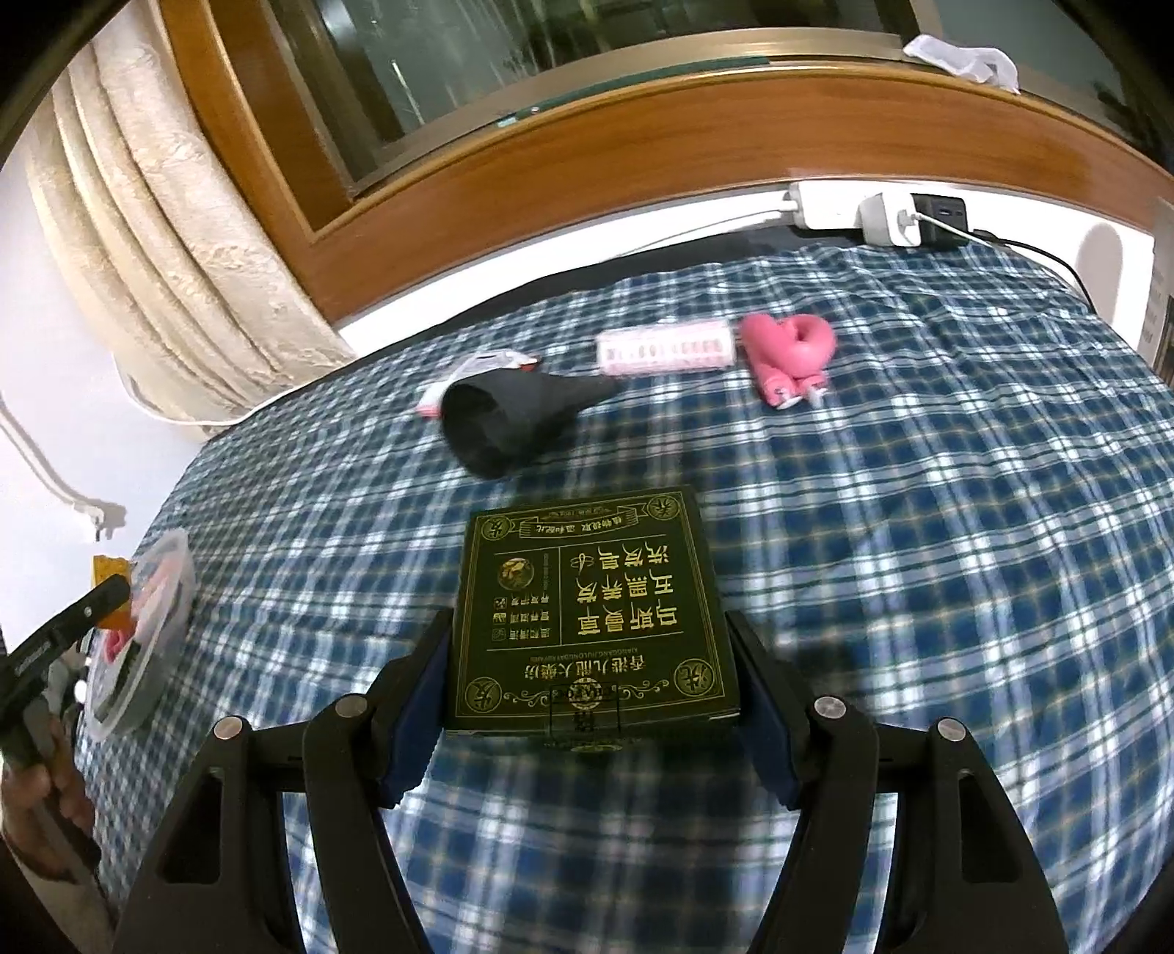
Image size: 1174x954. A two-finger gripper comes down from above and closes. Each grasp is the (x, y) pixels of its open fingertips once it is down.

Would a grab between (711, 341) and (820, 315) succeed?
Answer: No

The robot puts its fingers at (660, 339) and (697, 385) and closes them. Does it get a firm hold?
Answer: Yes

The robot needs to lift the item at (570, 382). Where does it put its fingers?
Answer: [[700, 381], [856, 344]]

